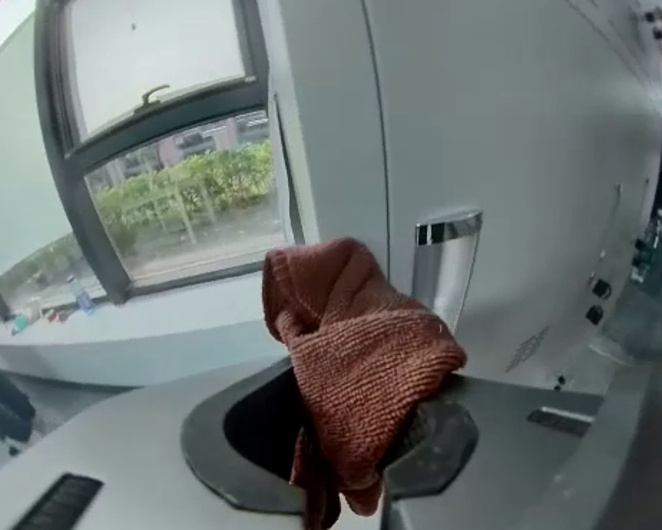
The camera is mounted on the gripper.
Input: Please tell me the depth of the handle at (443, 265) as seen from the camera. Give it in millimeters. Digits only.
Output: 126
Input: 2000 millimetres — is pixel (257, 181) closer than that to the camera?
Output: Yes.
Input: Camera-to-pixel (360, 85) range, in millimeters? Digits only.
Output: 79
